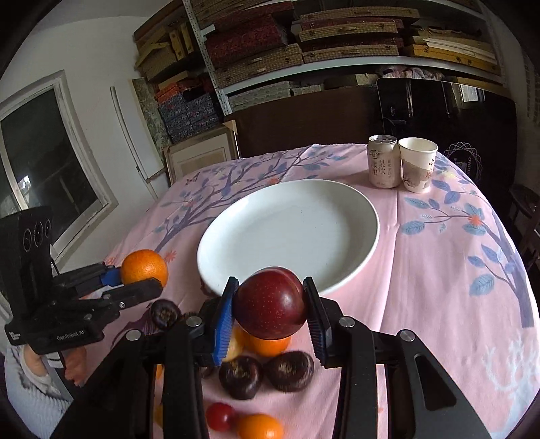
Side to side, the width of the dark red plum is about 0.034 m.
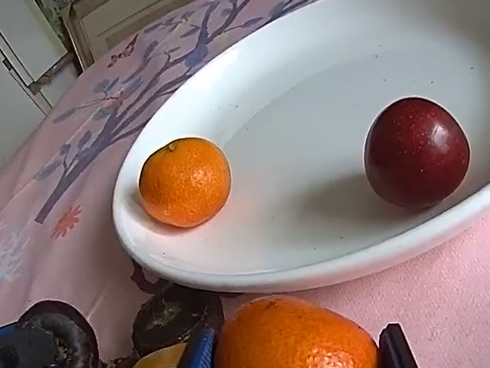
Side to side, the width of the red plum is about 0.039 m.
